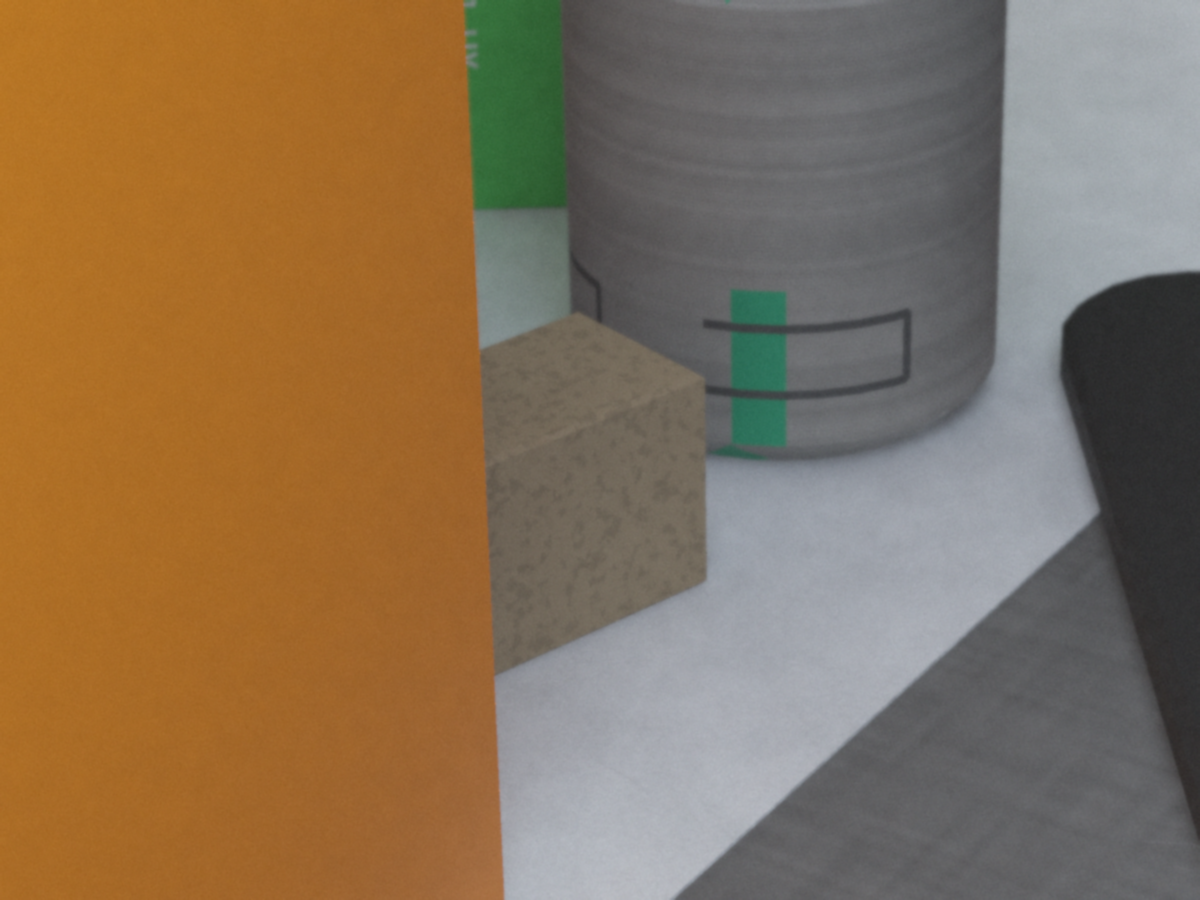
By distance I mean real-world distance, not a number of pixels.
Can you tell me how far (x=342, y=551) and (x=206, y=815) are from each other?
0.124 ft

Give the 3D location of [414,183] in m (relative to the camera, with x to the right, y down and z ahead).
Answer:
(-0.022, -0.031, 0.403)

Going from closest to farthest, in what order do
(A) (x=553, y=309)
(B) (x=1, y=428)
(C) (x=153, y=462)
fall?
(B) (x=1, y=428) → (C) (x=153, y=462) → (A) (x=553, y=309)

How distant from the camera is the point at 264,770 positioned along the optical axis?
0.392 meters

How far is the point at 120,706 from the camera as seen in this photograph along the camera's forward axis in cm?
35.8

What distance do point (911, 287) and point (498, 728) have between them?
0.108 metres

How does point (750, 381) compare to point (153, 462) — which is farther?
point (750, 381)

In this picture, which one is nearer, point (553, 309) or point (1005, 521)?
point (1005, 521)

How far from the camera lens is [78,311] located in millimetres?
336

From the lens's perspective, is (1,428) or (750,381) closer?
(1,428)

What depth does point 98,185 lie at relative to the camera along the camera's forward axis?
1.101 ft

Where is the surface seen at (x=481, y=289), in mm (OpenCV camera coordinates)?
(-22, -30, 641)

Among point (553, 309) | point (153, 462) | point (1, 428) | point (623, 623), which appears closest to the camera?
point (1, 428)

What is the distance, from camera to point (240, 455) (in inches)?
14.70

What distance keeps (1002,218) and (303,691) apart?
29.6 centimetres

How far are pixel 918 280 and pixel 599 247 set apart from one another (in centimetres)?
5.3

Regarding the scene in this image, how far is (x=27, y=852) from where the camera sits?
0.345 metres

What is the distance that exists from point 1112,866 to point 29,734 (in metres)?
0.188

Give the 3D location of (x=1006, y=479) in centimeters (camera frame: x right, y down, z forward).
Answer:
(6.7, 0.5, 57.3)

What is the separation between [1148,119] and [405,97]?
0.335m

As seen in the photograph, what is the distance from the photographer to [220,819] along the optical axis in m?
0.384

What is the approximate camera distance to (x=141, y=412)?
35.1 cm

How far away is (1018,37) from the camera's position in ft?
2.441
